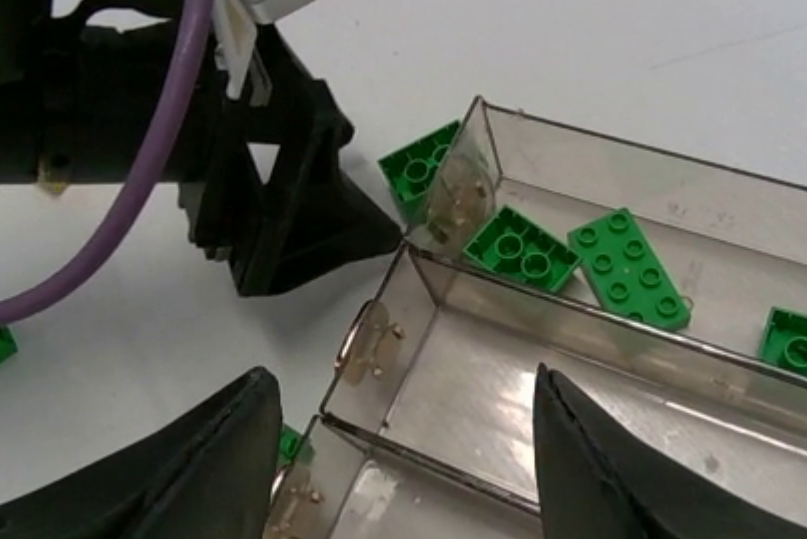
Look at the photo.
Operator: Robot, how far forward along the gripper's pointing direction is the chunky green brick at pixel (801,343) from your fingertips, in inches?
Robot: 4.3 in
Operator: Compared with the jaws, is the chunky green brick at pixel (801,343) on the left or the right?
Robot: right
